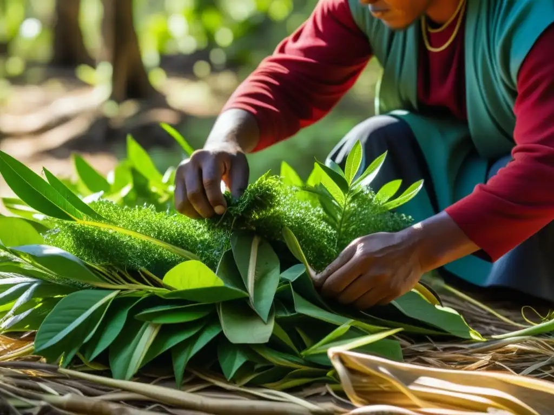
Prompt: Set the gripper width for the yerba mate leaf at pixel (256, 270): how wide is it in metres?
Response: approximately 0.05 m

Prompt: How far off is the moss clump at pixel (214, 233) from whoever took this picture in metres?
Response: approximately 1.27 m

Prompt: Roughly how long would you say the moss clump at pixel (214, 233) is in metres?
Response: approximately 0.45 m

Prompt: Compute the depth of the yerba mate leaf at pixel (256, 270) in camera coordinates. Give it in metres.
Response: approximately 1.21 m

